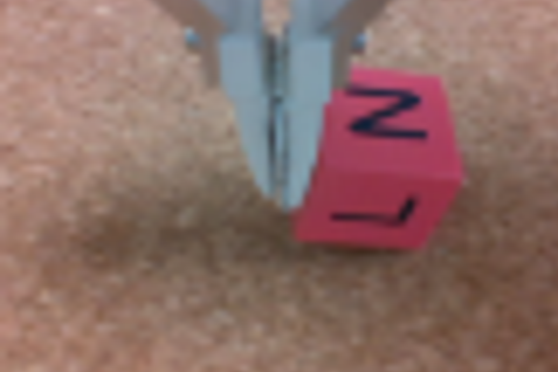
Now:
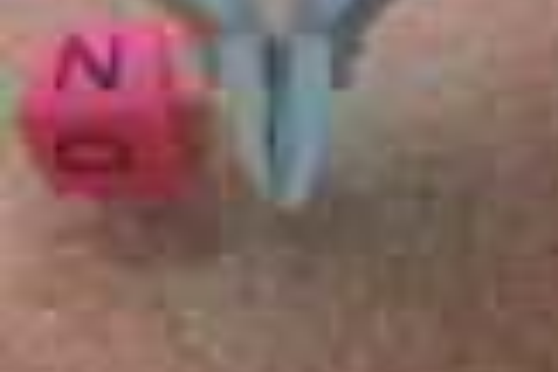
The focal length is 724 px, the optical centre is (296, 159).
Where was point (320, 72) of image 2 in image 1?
moved
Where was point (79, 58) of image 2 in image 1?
out of view
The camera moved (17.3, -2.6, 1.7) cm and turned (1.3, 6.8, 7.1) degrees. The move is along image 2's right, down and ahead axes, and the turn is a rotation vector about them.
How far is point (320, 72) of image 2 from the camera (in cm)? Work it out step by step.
Match in image 1: it moved, so can't triangulate
Depth by eye ≈ 14.8 cm
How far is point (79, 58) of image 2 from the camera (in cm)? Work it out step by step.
Match in image 1: out of view, so can't triangulate
Depth by eye ≈ 19.3 cm
